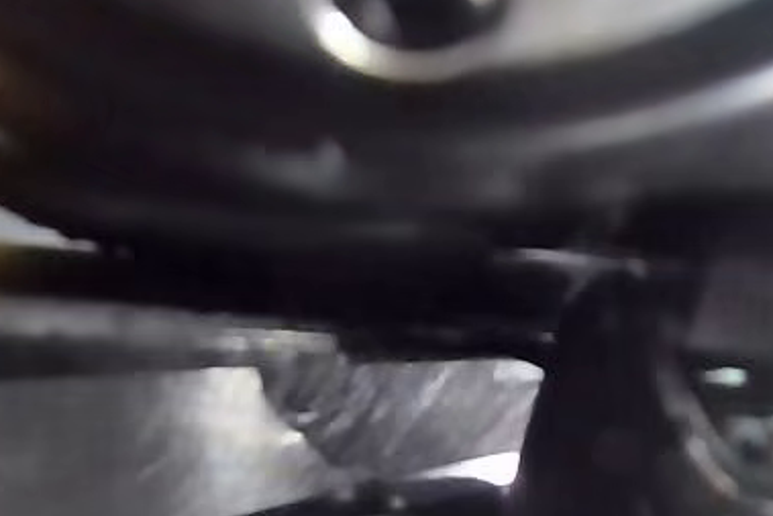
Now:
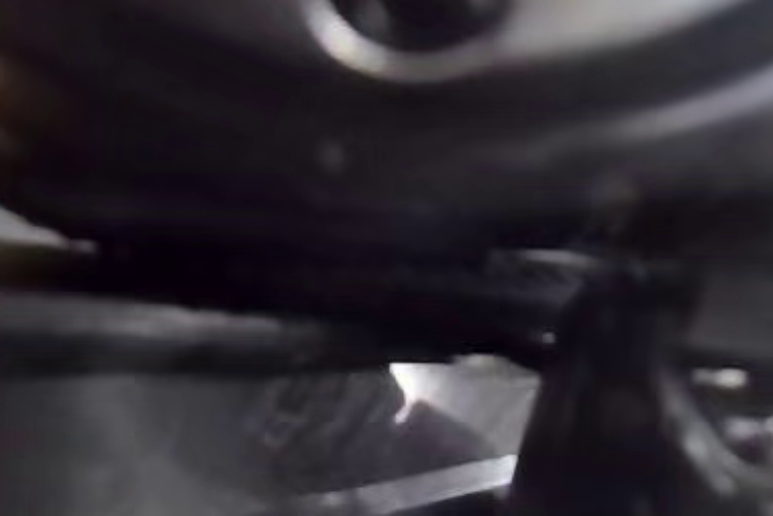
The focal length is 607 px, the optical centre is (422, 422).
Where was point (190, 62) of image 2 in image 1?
on the gripper
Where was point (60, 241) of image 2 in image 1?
on the gripper
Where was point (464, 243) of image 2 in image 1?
on the gripper
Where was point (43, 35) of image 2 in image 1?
on the gripper
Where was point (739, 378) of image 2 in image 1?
moved
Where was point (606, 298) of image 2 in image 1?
on the gripper
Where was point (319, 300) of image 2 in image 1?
on the gripper
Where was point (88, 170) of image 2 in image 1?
on the gripper
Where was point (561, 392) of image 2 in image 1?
on the gripper
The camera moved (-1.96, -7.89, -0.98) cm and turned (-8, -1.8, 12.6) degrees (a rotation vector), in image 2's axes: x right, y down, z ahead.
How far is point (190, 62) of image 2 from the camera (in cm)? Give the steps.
Match in image 1: it moves with the camera, so can't triangulate
Estimated depth ≈ 4.5 cm
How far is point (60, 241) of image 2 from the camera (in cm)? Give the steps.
Match in image 1: it moves with the camera, so can't triangulate
Estimated depth ≈ 6.0 cm
